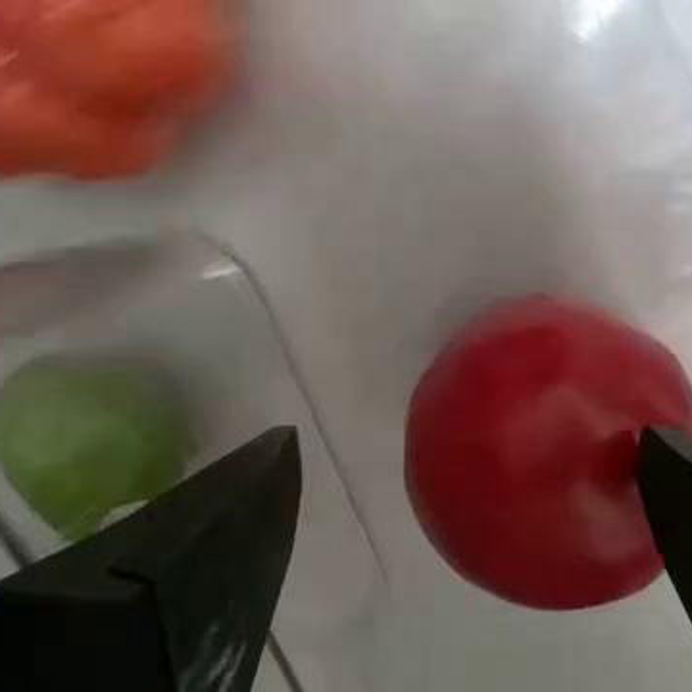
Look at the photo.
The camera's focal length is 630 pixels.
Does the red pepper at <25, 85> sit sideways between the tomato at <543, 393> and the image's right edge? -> no
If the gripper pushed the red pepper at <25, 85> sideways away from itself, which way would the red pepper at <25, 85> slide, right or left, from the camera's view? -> left
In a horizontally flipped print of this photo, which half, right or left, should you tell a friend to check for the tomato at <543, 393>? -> left
